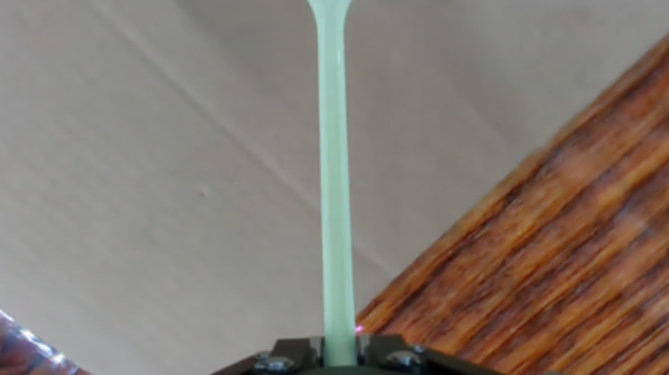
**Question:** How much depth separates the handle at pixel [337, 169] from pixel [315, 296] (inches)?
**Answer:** About 7.7 inches

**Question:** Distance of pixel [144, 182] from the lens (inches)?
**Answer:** About 13.3 inches

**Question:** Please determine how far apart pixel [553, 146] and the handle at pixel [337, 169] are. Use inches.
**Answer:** About 8.3 inches

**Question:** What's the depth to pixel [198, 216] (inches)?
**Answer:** About 13.6 inches

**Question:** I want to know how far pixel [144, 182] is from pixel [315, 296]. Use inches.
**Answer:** About 4.0 inches

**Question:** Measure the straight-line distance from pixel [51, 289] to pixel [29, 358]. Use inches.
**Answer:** About 1.7 inches

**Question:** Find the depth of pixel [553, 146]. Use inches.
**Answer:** About 13.8 inches

